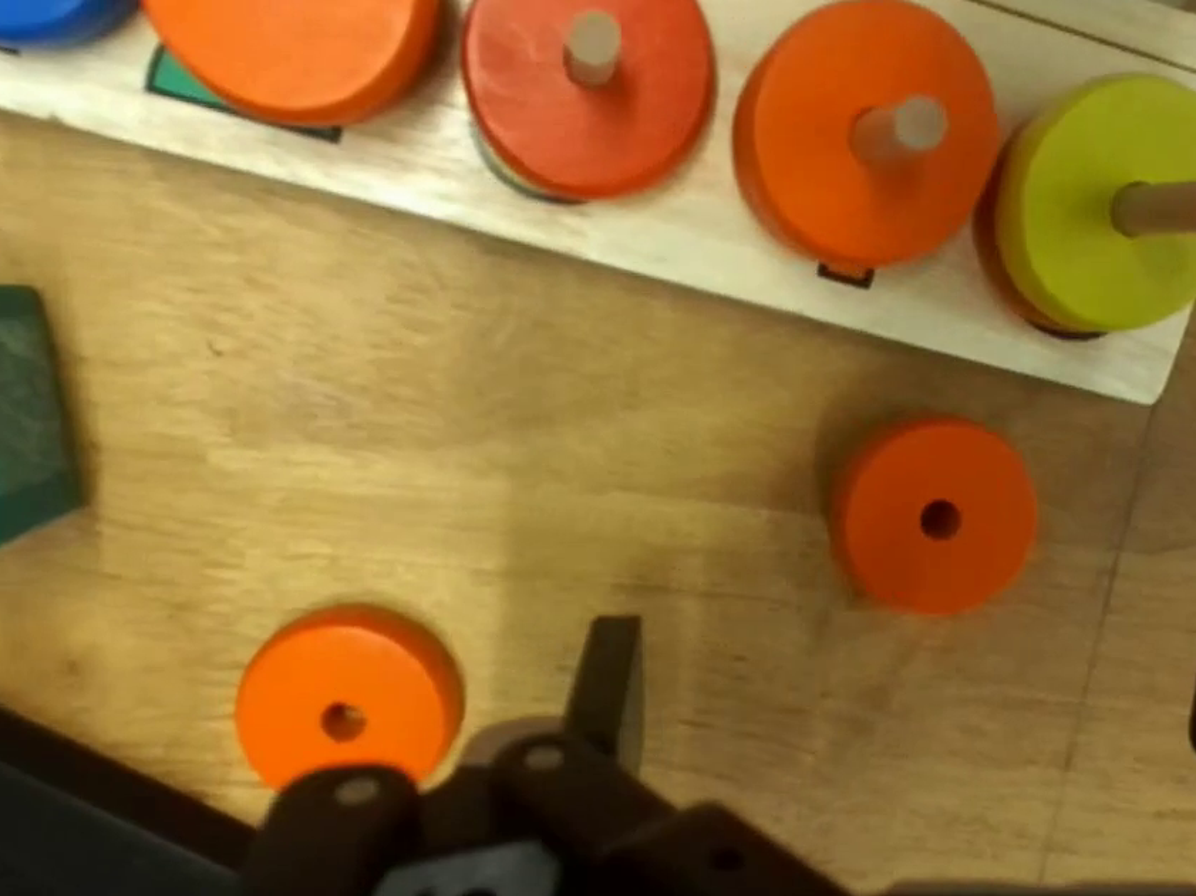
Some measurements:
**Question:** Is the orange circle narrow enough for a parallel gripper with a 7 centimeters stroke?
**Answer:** yes

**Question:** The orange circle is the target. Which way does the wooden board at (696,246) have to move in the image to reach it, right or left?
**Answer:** right

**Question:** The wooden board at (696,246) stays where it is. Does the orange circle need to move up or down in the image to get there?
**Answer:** up

